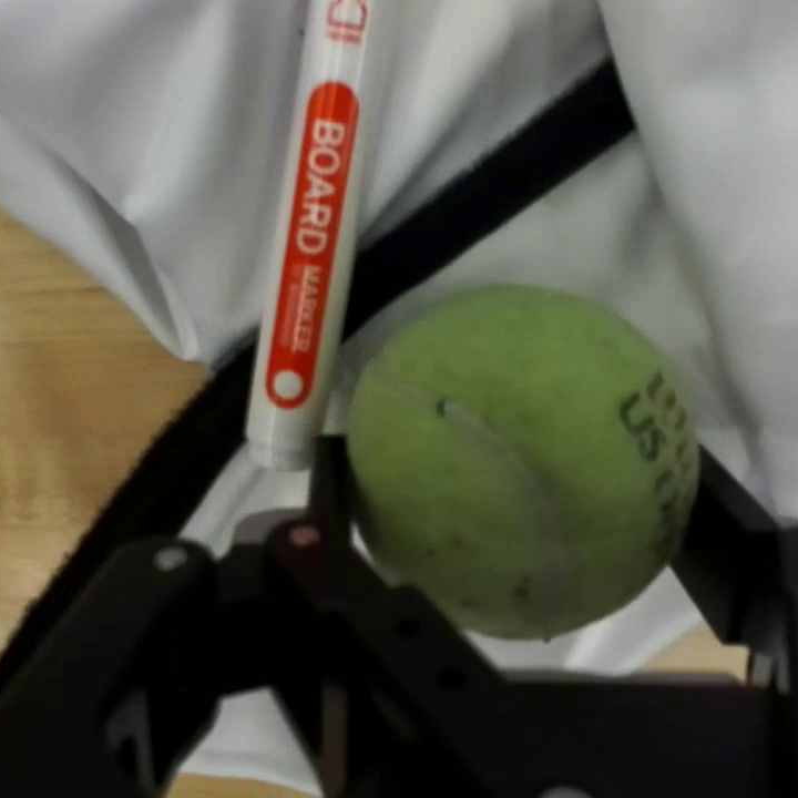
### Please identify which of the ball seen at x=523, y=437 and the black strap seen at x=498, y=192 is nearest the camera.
ball

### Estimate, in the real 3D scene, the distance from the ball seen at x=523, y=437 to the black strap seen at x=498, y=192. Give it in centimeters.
5.5

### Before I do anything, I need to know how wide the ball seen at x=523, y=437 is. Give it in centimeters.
5.7

